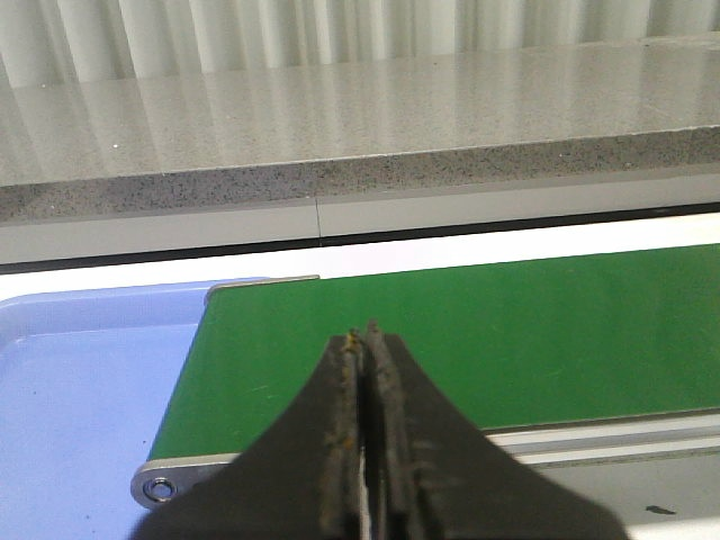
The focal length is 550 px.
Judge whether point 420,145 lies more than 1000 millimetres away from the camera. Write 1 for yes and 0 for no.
0

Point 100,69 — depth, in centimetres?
102.0

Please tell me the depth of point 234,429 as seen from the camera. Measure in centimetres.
26.5

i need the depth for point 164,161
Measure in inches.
22.4

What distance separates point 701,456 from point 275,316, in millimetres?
237

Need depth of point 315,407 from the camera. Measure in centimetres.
8.7

